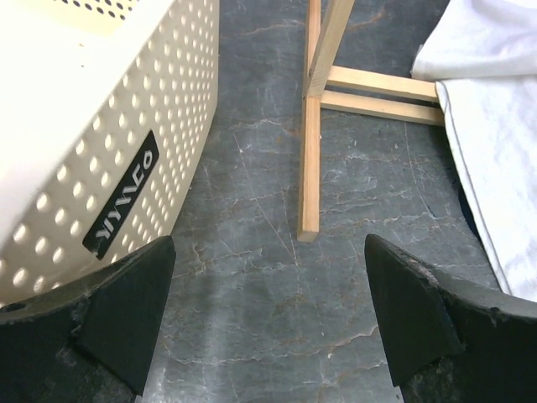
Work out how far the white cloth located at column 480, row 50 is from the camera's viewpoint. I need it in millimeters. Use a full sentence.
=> From the viewpoint of this photo, the white cloth located at column 480, row 50 is 254mm away.
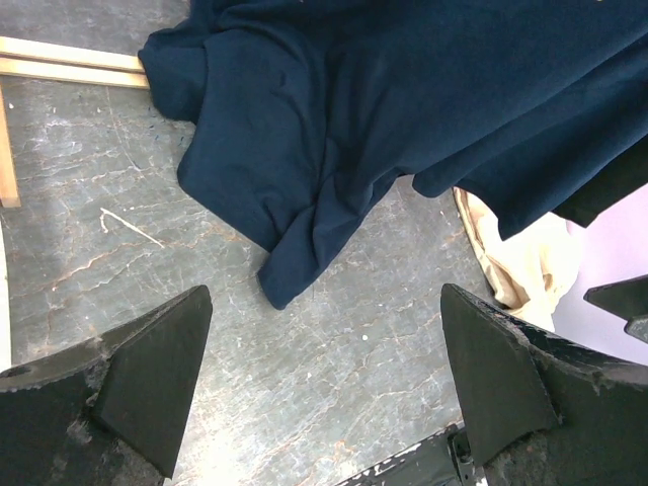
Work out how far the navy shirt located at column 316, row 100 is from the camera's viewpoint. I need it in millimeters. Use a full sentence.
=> From the viewpoint of this photo, the navy shirt is 480mm away.
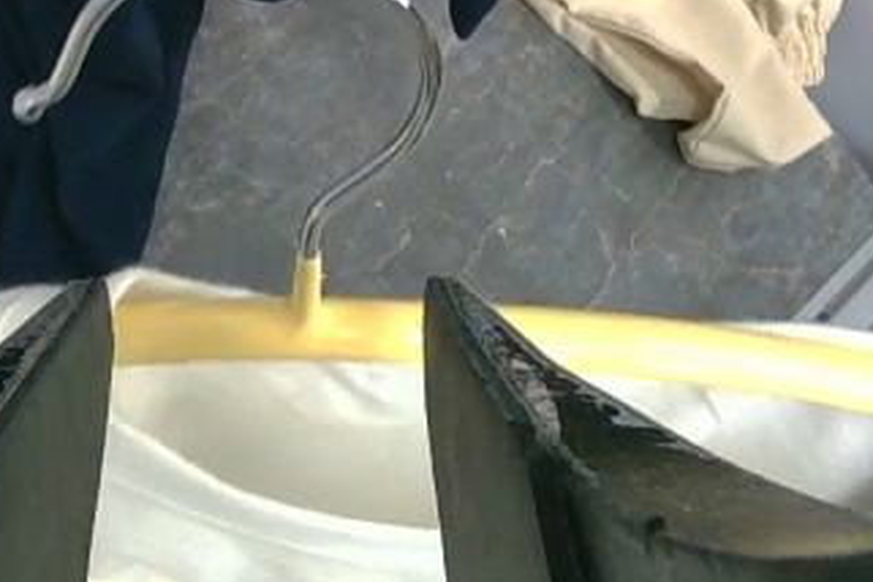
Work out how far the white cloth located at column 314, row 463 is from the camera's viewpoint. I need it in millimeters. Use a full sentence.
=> From the viewpoint of this photo, the white cloth located at column 314, row 463 is 217mm away.
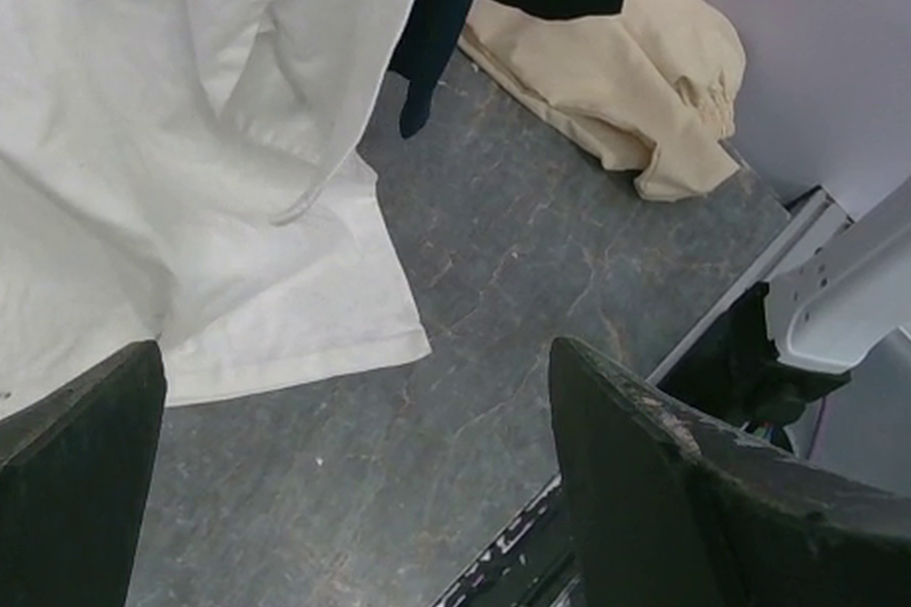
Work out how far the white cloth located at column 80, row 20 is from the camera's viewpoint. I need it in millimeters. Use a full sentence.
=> From the viewpoint of this photo, the white cloth located at column 80, row 20 is 443mm away.
